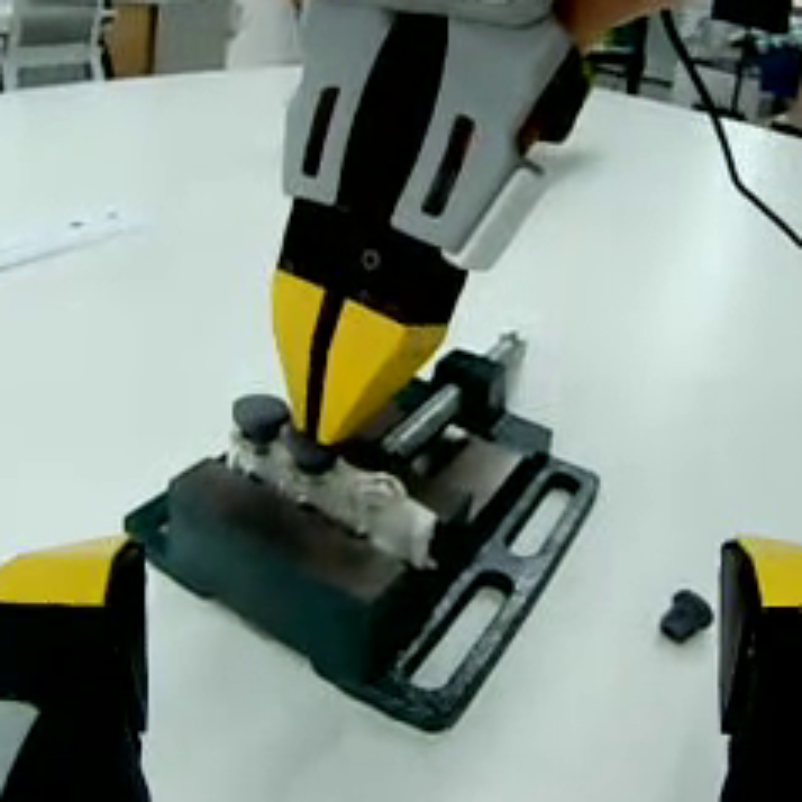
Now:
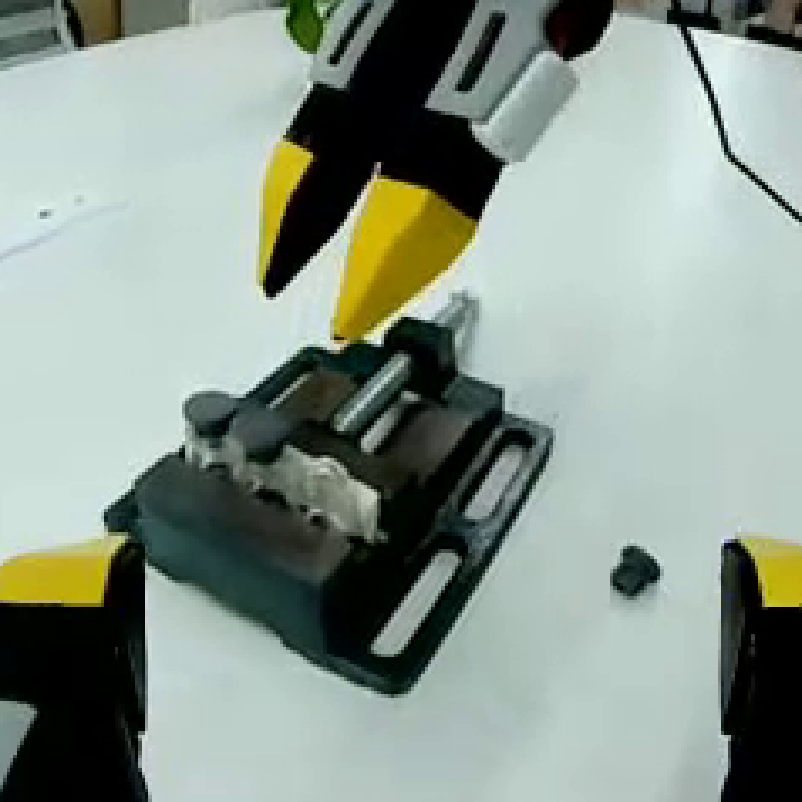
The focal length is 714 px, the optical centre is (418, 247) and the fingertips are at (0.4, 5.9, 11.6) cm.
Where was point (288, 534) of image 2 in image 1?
[333, 552]
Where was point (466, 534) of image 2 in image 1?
[511, 571]
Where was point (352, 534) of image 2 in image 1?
[401, 557]
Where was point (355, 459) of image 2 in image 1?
[409, 481]
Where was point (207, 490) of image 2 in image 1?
[247, 499]
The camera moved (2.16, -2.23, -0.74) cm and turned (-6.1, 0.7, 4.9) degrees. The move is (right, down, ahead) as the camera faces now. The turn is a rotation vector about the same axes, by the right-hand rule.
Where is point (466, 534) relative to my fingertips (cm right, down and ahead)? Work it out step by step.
Same point in image 1: (511, 571)
Lens distortion: too large to triangulate
Depth ~ 26.0 cm
Right of the camera ~ 1.8 cm
Down from the camera ~ 11.1 cm
Offset = (right, down, depth) - fingertips = (1.8, 11.1, 26.0) - (0.4, 5.9, 11.6) = (1.4, 5.2, 14.4) cm
Between the fingers? no
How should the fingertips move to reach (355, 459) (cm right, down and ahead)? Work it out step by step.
Same point in image 1: (409, 481)
Lens distortion: small
Without the rotation = (409, 481) rotated by (6.1, -0.7, -4.9) degrees = (417, 400)
Disparity in x = 417 - 355 = 62 px
Pixels from centre = 417 - 418 = -1 px
Depth = (focal length * move right - pixels from centre * move ahead) / disparity = (714 * 2.16 - (-1) * (-0.74)) / 62 = (1542.24 - 0.74) / 62 = 1541.5 / 62 = 24.9 cm
Right of the camera ~ -2.3 cm
Down from the camera ~ 7.6 cm
Offset = (right, down, depth) - fingertips = (-2.3, 7.6, 24.9) - (0.4, 5.9, 11.6) = (-2.7, 1.7, 13.3) cm
Between the fingers? no
